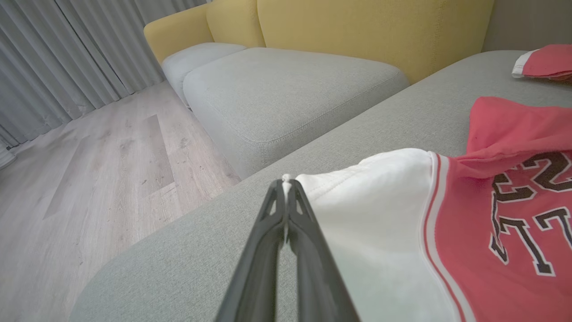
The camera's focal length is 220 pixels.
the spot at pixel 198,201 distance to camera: 92.3 centimeters
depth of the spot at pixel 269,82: 71.8 centimeters
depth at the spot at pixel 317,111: 55.5 centimeters
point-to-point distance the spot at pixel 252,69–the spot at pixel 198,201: 58.9 centimeters
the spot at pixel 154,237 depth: 33.1 centimeters
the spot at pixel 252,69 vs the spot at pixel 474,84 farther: the spot at pixel 252,69
